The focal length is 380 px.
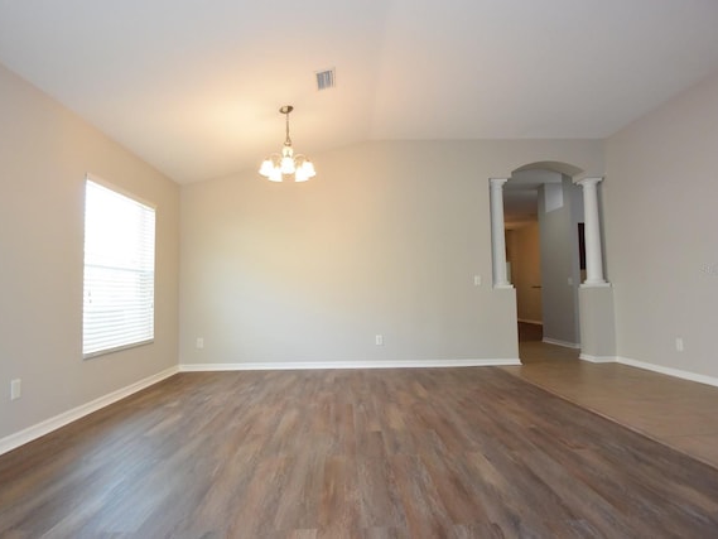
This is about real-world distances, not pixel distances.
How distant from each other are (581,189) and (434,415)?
5.28m

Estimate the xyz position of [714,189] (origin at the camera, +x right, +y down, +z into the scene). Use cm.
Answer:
(349, -78, 387)

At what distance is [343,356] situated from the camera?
498 centimetres

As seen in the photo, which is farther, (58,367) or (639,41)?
(639,41)

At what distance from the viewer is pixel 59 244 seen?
2.84 meters

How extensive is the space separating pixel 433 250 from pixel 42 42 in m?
4.26

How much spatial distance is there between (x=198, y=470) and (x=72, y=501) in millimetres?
567

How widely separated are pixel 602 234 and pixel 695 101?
1.88 meters

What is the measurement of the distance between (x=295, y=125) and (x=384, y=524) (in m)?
3.87

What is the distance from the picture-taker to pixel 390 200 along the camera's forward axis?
5.16 meters

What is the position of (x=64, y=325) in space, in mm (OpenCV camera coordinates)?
(-2293, 433, 2880)

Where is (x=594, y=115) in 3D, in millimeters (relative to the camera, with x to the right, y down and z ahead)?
(2812, -1839, 4648)

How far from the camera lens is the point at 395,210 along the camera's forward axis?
5154 mm

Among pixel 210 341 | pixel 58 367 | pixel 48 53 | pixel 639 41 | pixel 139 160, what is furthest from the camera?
pixel 210 341

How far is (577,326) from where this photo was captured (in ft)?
20.8

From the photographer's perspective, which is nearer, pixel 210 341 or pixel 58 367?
pixel 58 367

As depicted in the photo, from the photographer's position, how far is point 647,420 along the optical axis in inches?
110

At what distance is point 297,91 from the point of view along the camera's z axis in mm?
3567

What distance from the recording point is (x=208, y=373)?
15.6 ft

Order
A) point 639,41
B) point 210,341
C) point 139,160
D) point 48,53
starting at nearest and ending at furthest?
point 48,53
point 639,41
point 139,160
point 210,341

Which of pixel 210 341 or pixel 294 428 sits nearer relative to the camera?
pixel 294 428

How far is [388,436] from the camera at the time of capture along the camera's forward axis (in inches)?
101

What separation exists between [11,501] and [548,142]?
6242 mm
